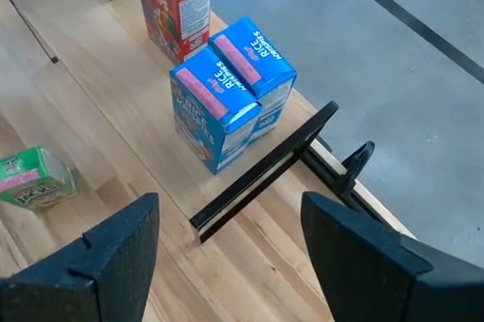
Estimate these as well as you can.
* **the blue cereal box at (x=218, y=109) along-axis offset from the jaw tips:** 16.1 centimeters.
